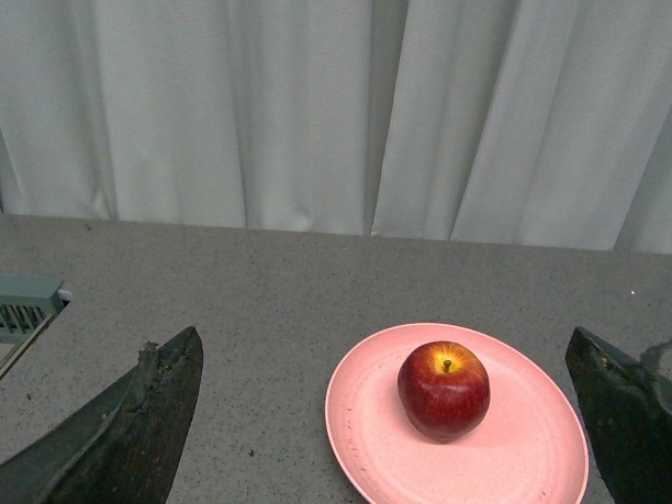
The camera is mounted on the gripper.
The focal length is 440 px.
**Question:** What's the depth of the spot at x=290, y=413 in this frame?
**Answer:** 408 millimetres

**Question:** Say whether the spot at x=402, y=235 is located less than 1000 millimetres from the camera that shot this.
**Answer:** yes

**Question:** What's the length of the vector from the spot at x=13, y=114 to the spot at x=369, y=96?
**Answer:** 497 millimetres

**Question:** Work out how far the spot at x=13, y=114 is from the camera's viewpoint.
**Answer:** 615 millimetres

